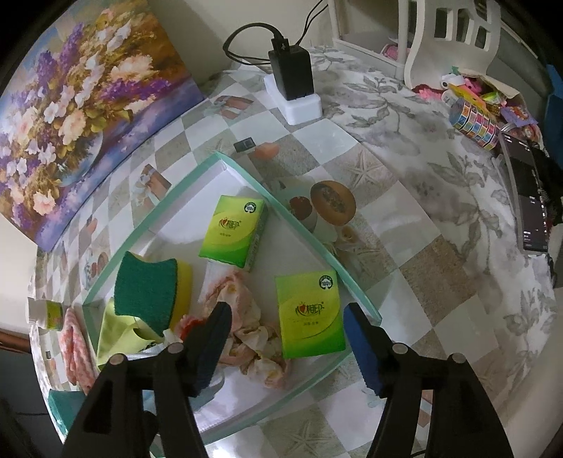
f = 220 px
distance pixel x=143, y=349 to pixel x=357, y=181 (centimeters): 28
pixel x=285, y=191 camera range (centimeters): 21
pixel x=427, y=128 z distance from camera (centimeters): 21
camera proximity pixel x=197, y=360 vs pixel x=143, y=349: pixel x=197, y=360
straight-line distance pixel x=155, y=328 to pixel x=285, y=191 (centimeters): 19
